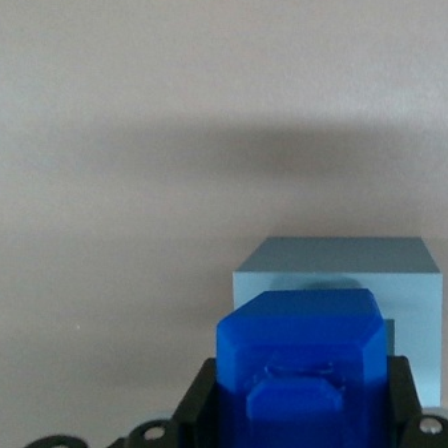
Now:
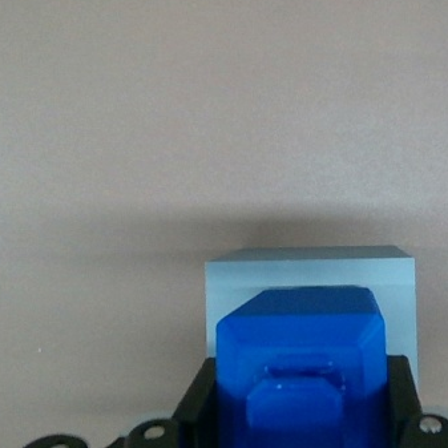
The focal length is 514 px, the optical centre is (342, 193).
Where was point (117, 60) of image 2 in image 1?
[143, 42]
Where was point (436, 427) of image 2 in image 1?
on the gripper
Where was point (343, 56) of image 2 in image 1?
[376, 39]
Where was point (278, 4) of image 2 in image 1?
out of view
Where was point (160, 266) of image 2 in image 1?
[191, 251]
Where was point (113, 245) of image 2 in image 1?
[146, 229]
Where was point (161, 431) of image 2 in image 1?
on the gripper
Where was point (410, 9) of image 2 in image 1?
out of view
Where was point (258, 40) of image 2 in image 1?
[287, 21]
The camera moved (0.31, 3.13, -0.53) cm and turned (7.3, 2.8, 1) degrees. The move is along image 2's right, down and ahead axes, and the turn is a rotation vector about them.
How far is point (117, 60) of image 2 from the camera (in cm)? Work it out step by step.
Same point in image 1: (143, 42)
Lens distortion: small
With the camera's turn undone = (143, 42) rotated by (-7.3, -2.8, -1) degrees = (118, 112)
Disparity in y = 112 - 60 = 52 px
Pixels from centre = 112 - 193 = -81 px
Depth = (focal length * move down - pixels from centre * move ahead) / disparity = (514 * 3.13 - (-81) * (-0.53)) / 52 = (1608.82 - 42.93) / 52 = 1565.89 / 52 = 30.1 cm
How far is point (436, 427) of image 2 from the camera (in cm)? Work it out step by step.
Same point in image 1: it moves with the camera, so can't triangulate
Depth ≈ 10.3 cm
